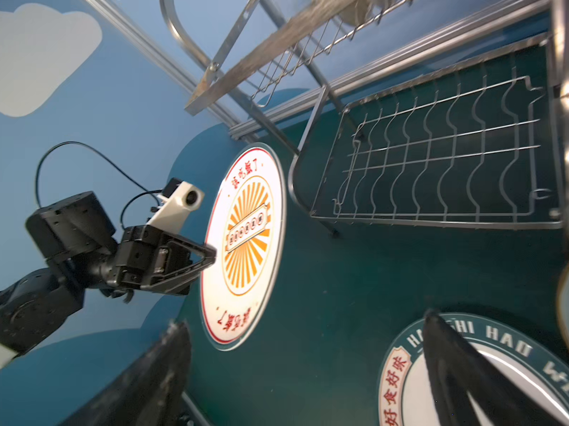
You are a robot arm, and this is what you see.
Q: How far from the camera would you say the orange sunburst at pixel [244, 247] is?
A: about 24.4 centimetres
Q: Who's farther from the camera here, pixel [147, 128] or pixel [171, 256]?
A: pixel [147, 128]
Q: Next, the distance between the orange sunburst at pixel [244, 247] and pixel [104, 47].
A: about 73.5 centimetres
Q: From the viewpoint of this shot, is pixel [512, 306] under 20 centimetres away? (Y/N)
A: N
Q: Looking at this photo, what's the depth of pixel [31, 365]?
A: about 58.5 centimetres
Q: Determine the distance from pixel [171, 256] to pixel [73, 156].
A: about 52.0 centimetres
